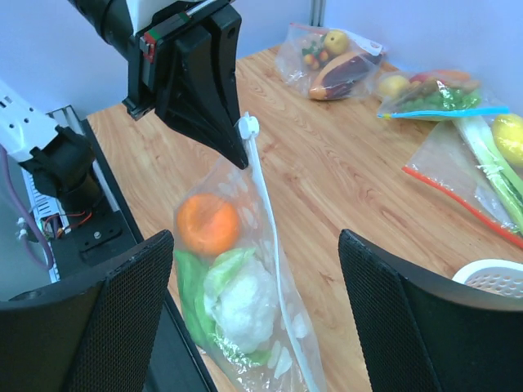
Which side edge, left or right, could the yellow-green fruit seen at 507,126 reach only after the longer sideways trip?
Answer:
left
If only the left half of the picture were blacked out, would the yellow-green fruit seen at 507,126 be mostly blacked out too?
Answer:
no
